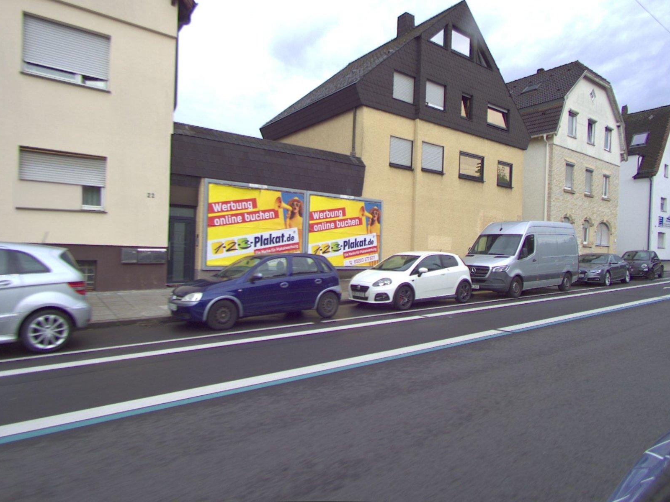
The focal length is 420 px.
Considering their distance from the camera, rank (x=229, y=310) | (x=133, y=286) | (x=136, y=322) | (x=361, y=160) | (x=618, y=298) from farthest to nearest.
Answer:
(x=361, y=160), (x=618, y=298), (x=133, y=286), (x=136, y=322), (x=229, y=310)

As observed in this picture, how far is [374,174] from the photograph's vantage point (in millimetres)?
17312

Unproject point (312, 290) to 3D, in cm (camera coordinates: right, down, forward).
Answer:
(-49, 84, 899)

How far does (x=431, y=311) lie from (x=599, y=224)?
2541 centimetres

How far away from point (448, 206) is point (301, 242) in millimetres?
8182

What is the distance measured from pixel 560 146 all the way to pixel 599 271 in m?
10.9

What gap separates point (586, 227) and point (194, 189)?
87.6 ft

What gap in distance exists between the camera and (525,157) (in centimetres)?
2342

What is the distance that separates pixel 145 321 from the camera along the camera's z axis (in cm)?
847

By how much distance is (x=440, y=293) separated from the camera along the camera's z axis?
454 inches

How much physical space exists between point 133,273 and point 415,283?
784 cm

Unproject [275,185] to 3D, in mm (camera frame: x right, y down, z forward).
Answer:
(-2083, -2208, 14505)

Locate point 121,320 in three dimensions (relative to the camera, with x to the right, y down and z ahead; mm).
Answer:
(-4266, 1337, 8196)

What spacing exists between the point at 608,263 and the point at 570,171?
10.6m

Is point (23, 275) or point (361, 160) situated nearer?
point (23, 275)

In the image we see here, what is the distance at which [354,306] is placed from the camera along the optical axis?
36.2 feet

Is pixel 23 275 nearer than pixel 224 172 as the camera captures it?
Yes

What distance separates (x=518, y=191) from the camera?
23.2 metres

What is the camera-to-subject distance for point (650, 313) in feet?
32.8

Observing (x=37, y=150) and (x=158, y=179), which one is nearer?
(x=37, y=150)

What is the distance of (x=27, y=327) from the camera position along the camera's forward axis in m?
5.81

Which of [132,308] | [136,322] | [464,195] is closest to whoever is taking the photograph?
[136,322]

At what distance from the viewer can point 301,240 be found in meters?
15.2
